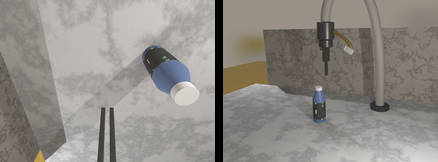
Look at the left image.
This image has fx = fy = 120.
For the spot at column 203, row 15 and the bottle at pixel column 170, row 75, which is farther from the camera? spot at column 203, row 15
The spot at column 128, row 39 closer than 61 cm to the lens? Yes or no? yes
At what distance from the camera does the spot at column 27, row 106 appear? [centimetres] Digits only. 38.1
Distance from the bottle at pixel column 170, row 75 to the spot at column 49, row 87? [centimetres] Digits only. 30.2
